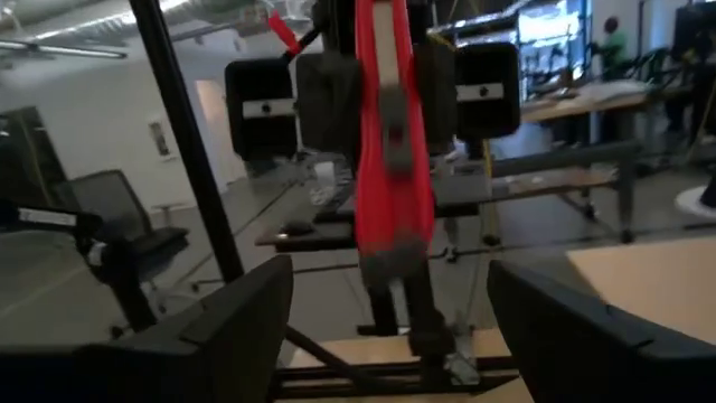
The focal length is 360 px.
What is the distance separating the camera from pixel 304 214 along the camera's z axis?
126.0 centimetres

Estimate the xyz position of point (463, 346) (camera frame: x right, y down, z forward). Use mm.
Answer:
(221, 312, 785)

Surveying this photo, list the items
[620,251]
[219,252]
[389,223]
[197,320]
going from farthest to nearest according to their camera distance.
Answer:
[620,251], [219,252], [389,223], [197,320]

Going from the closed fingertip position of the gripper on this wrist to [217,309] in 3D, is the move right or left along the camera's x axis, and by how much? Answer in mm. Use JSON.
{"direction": "left", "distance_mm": 37}

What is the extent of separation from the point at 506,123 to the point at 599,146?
2.647 meters

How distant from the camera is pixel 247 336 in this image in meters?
0.067

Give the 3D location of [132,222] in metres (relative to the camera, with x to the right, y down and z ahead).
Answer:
(-1.574, 0.134, 2.470)

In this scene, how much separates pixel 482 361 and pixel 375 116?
2.511 feet

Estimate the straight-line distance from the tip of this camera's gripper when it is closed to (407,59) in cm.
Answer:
9.4

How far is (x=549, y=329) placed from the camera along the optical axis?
0.075 metres

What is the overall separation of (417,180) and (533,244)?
277.4 cm

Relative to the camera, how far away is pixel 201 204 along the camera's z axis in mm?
667

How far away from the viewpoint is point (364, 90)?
16.4 centimetres

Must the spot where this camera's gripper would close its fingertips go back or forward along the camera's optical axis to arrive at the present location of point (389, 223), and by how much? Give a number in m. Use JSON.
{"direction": "forward", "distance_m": 0.045}

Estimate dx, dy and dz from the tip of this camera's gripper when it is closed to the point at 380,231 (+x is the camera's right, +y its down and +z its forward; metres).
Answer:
(-0.002, -0.006, 0.046)

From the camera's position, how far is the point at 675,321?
0.793 meters

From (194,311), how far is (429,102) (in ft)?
0.429

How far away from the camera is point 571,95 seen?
2.306 meters

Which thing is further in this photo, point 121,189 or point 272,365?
point 121,189

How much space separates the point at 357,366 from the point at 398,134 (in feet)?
2.546

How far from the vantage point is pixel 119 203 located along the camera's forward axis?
2465 mm

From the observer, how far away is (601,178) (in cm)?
248.0

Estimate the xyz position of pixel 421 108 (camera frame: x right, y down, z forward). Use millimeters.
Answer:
(26, -42, 160)

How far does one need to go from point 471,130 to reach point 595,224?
304.9cm

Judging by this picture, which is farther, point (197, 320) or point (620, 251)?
point (620, 251)

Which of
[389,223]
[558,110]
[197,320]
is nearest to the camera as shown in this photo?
[197,320]

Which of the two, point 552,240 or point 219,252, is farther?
point 552,240
